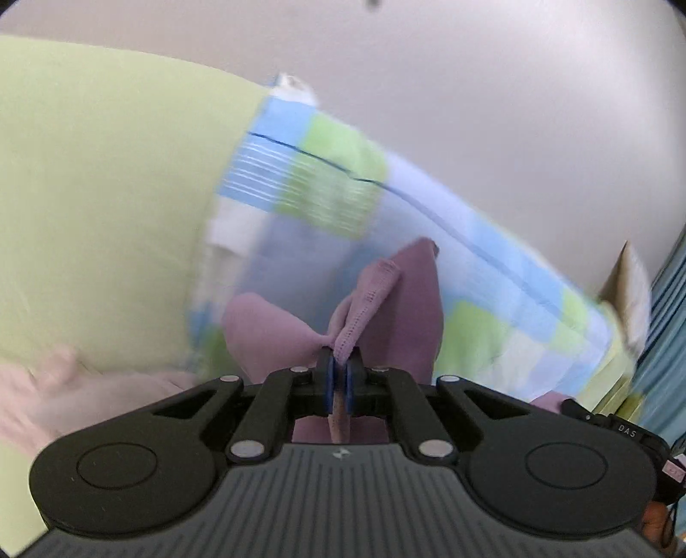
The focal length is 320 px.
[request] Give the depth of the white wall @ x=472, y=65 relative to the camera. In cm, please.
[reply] 49.2 centimeters
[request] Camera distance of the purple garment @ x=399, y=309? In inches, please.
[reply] 5.9 inches
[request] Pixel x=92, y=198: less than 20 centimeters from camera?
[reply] no
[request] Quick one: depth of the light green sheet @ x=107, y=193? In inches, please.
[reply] 10.8 inches
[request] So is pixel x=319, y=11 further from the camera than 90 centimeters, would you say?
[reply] no
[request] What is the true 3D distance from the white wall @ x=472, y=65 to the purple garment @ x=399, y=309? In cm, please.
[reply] 60.3 centimeters
